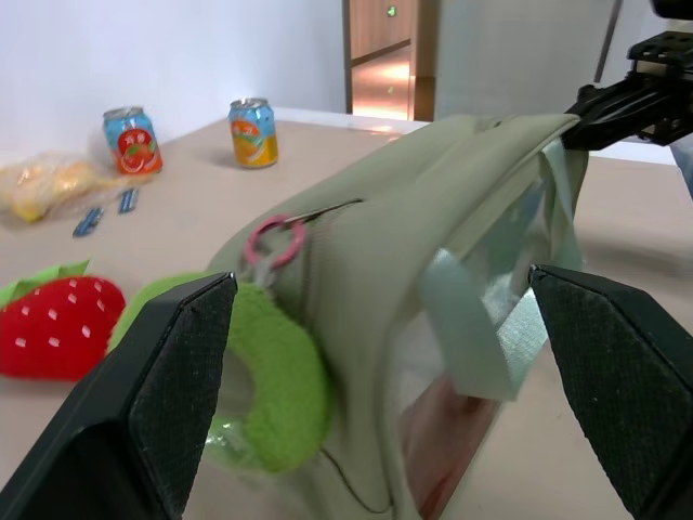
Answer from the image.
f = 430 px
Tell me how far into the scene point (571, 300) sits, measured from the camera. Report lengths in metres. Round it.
0.09 metres
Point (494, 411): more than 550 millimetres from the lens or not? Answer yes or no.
no
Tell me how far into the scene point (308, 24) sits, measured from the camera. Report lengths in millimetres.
998 millimetres
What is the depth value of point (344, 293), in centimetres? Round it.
13 centimetres
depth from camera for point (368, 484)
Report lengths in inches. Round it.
6 inches
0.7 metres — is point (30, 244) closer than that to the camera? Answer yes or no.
yes
